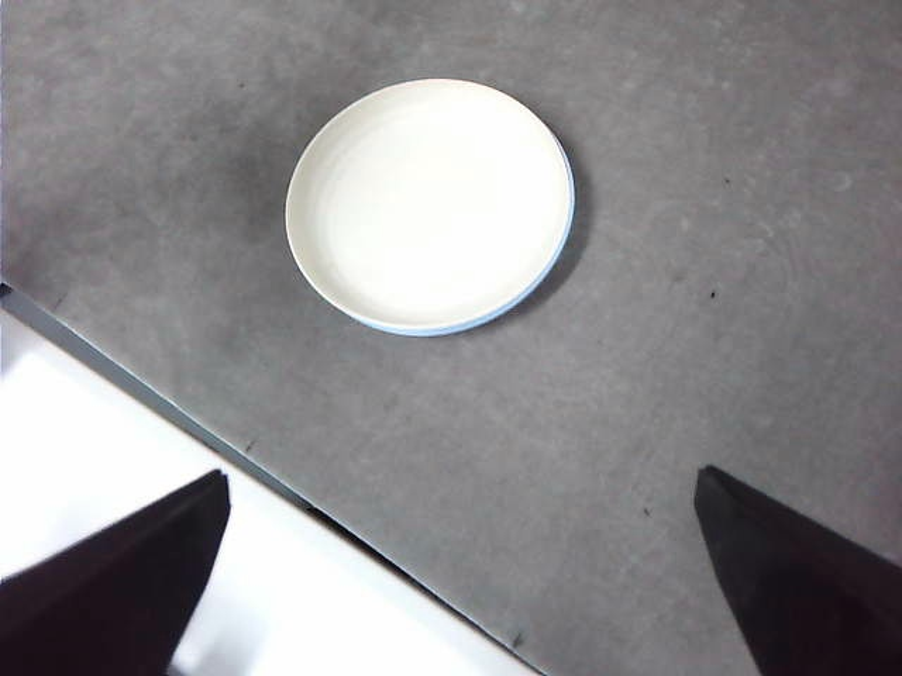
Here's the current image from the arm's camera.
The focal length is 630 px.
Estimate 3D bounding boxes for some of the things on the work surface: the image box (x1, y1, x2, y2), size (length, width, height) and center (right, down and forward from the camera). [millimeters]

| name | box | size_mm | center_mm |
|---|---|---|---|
| white plate | [286, 79, 574, 335] | [203, 194, 24] | [-17, -97, 467] |

